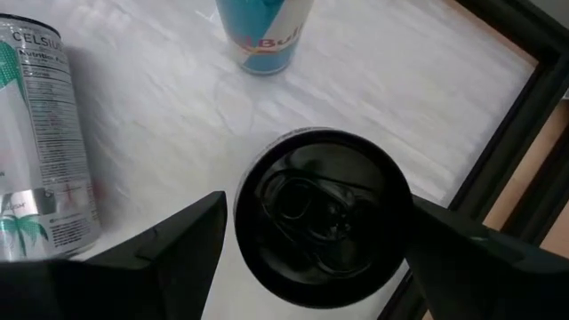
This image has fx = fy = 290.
(1) Need the vertical delta between the gripper's pointing axis and the black frame bar at 514,17 in tool coordinates. Give it in cm.
Solution: 8.3 cm up
(2) How far apart are the jaw tips and the slim can at 50,227 (cm)?
Solution: 17.3 cm
(3) What left-right shift would put the TCP in line with the black frame bar at 514,17 (cm)?
Solution: 18.9 cm right
